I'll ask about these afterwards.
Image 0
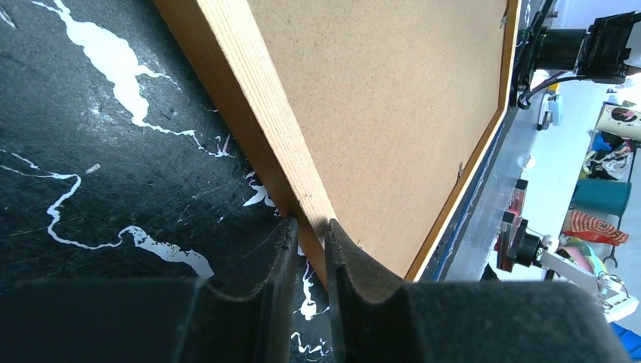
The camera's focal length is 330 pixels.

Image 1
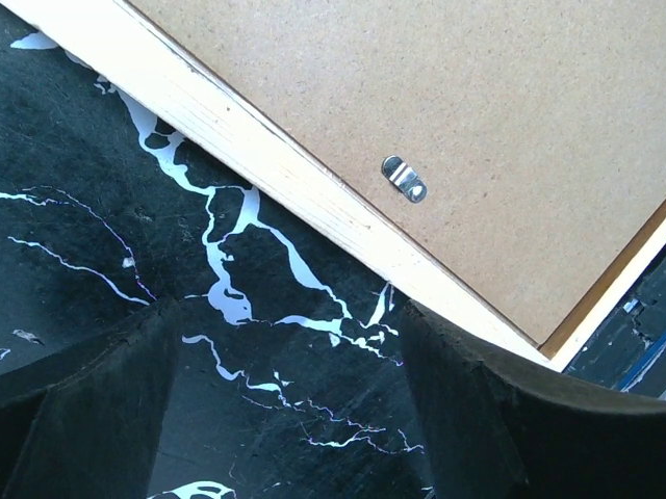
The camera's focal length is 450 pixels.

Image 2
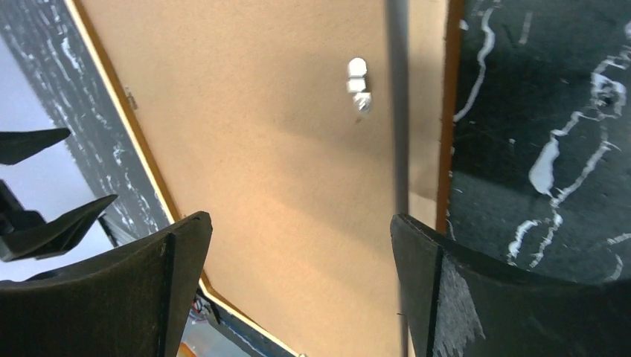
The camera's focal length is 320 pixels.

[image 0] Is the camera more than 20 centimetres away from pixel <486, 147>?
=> yes
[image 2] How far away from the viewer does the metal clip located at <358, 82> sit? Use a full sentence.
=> The camera is separated from the metal clip located at <358, 82> by 16.6 centimetres.
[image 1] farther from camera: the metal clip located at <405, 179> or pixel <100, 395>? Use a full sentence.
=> Of the two, the metal clip located at <405, 179> and pixel <100, 395>, the farther is the metal clip located at <405, 179>.
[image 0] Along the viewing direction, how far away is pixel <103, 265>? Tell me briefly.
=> Pixel <103, 265> sits 9.6 centimetres from the camera.
